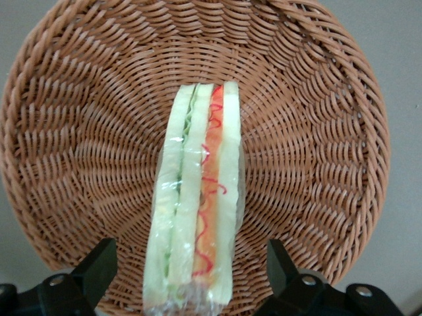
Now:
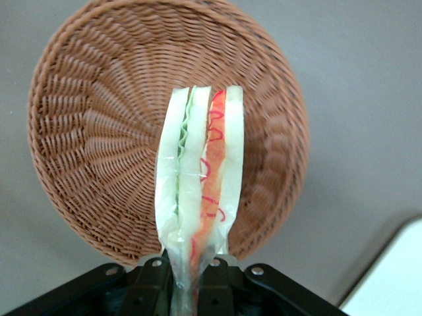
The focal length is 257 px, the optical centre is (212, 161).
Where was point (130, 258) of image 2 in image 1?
[117, 306]
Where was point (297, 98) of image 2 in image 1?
[385, 154]
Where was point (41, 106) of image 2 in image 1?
[27, 90]
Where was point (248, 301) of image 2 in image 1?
on the gripper
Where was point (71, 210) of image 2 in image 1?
[45, 235]
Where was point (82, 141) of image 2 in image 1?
[73, 143]
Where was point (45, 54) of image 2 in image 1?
[48, 19]
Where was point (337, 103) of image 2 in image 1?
[400, 157]
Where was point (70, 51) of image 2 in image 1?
[87, 22]
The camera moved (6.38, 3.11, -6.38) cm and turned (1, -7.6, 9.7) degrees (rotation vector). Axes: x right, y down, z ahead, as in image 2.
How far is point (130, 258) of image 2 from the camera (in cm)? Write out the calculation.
Same point in image 1: (117, 306)
Lens distortion: small
With the camera's turn undone = (117, 306) rotated by (-1, 7.6, -9.7) degrees = (178, 318)
Disparity in y = 318 - 258 = 60 px
Pixels from centre = 318 - 161 = 157 px
Depth = (focal length · move down - pixels from centre · move ahead) / disparity = (257 · 3.11 - 157 · (-6.38)) / 60 = (799.27 - (-1001.66)) / 60 = 1800.93 / 60 = 30.0 cm
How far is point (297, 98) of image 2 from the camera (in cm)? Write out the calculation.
Same point in image 1: (385, 154)
Lens distortion: small
With the camera's turn undone = (385, 154) rotated by (-1, 7.6, -9.7) degrees = (435, 123)
Disparity in x = 435 - 297 = 138 px
Pixels from centre = 435 - 212 = 223 px
Depth = (focal length · move right - pixels from centre · move ahead) / disparity = (257 · 6.38 - 223 · (-6.38)) / 138 = (1639.66 - (-1422.74)) / 138 = 3062.4 / 138 = 22.2 cm
